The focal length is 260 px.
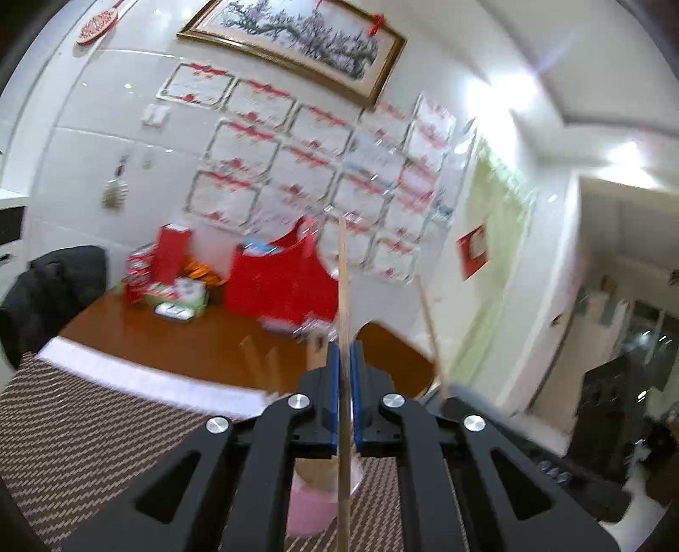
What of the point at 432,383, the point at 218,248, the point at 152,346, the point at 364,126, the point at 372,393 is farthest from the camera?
the point at 364,126

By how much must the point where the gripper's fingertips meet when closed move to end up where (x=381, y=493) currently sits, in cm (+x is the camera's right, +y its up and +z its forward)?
(6.1, -28.4, 17.0)

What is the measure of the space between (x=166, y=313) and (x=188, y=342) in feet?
0.430

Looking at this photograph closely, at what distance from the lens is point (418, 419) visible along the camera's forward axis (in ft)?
0.223

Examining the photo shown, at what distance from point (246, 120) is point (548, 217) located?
7.502ft

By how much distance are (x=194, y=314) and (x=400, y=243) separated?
975mm

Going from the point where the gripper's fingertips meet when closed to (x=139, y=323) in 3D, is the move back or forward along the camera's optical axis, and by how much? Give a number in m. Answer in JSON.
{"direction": "forward", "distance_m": 0.351}

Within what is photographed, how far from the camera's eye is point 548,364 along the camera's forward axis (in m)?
2.139

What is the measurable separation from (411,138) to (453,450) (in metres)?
1.349

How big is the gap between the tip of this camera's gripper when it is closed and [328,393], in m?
0.045

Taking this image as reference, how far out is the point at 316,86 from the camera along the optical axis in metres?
0.869

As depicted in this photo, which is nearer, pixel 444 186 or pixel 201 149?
pixel 201 149

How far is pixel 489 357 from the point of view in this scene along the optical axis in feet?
6.251

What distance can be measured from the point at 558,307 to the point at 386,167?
1.969 metres

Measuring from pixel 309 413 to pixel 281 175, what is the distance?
1005 millimetres

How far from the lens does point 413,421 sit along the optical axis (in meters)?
0.067

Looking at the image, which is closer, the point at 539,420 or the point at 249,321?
the point at 249,321

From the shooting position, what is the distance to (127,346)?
387 millimetres

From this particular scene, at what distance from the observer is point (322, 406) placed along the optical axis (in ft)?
0.260

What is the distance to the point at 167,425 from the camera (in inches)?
10.90

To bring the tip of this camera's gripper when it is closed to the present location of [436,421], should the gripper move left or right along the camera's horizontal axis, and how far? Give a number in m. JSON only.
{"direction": "right", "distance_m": 0.031}

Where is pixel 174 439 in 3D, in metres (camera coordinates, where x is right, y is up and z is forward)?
(-0.233, -0.217, 0.260)

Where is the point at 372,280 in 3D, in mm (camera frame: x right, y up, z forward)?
(148, 17, 1244)

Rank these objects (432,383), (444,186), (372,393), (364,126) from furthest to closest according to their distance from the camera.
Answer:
(444,186)
(364,126)
(432,383)
(372,393)

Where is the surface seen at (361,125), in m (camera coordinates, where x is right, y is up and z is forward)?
(0.088, 0.699, 1.005)

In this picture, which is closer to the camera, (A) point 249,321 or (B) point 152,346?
(B) point 152,346

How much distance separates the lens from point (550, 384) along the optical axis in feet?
7.829
